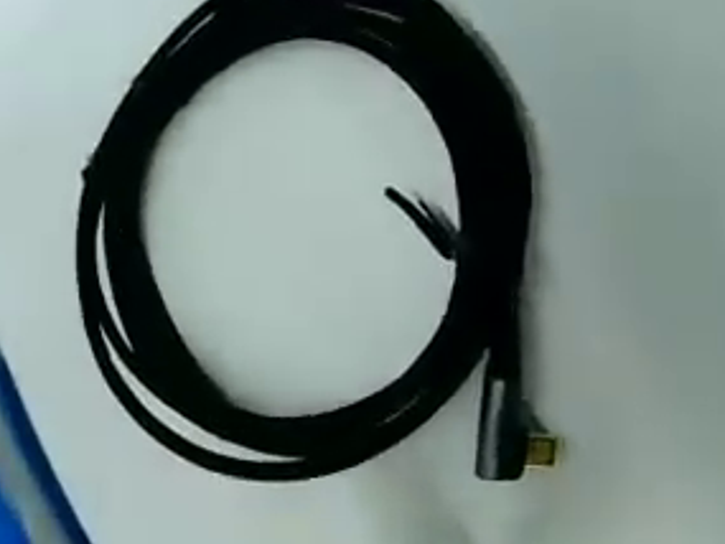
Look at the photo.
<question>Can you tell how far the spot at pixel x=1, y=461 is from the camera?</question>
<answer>18.1 cm</answer>
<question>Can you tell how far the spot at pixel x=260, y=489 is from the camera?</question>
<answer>15.1 cm</answer>
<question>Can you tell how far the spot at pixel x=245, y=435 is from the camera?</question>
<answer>13.9 cm</answer>
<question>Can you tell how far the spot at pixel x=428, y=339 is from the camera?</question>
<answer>13.1 cm</answer>
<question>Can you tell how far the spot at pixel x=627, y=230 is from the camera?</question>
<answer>11.4 cm</answer>
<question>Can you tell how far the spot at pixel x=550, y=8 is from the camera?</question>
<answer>12.0 cm</answer>
